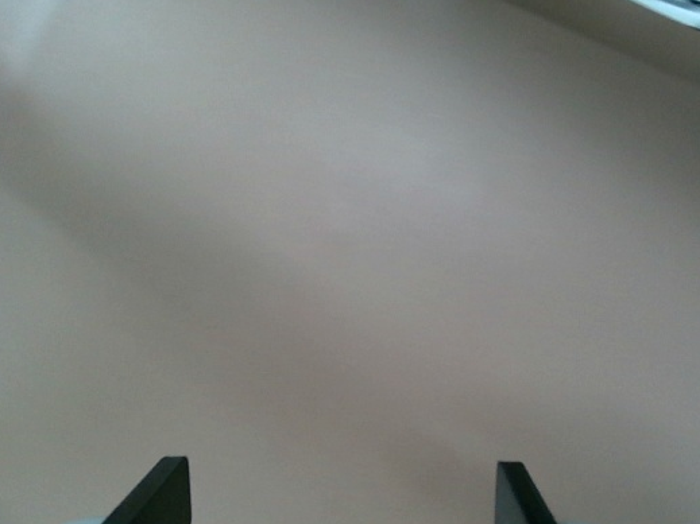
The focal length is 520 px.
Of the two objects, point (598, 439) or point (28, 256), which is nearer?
point (598, 439)

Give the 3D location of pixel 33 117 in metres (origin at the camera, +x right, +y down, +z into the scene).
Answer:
(-0.386, -0.176, 0.664)

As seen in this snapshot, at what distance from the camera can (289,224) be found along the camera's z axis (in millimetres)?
534

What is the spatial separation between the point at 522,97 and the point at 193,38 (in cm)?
36.5

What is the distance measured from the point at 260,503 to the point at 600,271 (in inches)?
15.73

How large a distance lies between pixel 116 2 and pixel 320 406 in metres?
0.517

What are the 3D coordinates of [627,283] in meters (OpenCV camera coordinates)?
(0.236, 0.018, 0.428)

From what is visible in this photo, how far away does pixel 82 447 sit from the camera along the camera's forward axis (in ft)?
1.915

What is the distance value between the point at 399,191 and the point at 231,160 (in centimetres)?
19.1

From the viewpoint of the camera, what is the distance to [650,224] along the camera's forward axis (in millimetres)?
424

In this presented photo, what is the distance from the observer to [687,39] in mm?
428

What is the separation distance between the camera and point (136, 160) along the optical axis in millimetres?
603

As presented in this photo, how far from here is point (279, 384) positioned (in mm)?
529

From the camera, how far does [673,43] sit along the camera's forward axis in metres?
0.431

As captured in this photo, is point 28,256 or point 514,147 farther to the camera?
point 28,256

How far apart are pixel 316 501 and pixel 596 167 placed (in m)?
0.410

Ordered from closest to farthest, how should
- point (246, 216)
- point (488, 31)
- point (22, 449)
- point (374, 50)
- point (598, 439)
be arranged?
point (598, 439)
point (488, 31)
point (374, 50)
point (246, 216)
point (22, 449)

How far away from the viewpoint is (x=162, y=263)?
1.895 ft

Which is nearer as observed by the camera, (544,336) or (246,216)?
(544,336)

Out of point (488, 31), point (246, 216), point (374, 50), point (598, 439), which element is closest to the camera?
point (598, 439)

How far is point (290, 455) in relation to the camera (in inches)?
20.52

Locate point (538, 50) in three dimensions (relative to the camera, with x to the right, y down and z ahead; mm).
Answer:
(170, -191, 466)

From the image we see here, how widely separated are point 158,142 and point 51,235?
17.4cm
